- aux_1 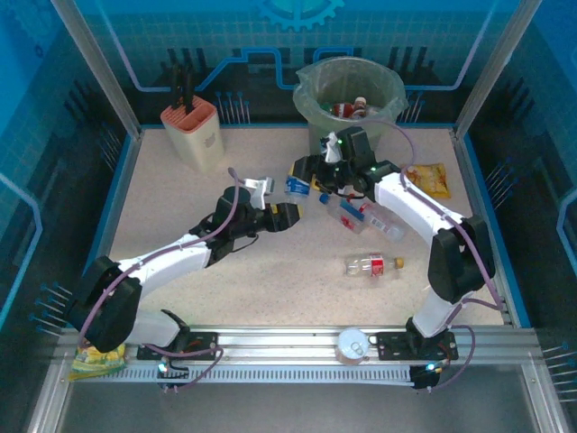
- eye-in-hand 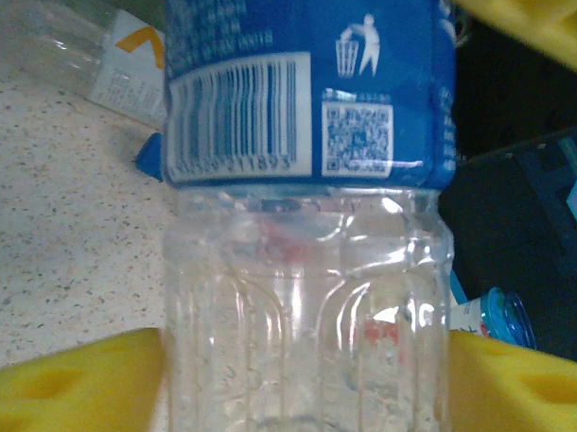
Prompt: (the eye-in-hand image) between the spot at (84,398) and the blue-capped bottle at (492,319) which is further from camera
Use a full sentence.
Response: Of the spot at (84,398) and the blue-capped bottle at (492,319), the more remote from the camera is the blue-capped bottle at (492,319).

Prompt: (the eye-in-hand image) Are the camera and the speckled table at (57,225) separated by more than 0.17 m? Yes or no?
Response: Yes.

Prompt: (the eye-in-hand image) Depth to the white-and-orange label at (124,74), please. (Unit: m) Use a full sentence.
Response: The depth of the white-and-orange label at (124,74) is 0.241 m.

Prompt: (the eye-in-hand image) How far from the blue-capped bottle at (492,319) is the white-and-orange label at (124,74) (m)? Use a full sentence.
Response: The distance from the white-and-orange label at (124,74) to the blue-capped bottle at (492,319) is 0.435 m.

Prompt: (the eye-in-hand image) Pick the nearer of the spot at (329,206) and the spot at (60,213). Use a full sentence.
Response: Looking at the spot at (329,206) and the spot at (60,213), what sits nearer the lens is the spot at (329,206).

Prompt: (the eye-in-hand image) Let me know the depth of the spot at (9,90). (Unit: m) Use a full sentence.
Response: The spot at (9,90) has a depth from the camera of 0.240 m.

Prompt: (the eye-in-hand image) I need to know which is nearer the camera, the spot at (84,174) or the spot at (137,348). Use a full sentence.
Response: Comparing the spot at (84,174) with the spot at (137,348), the nearer to the camera is the spot at (137,348).

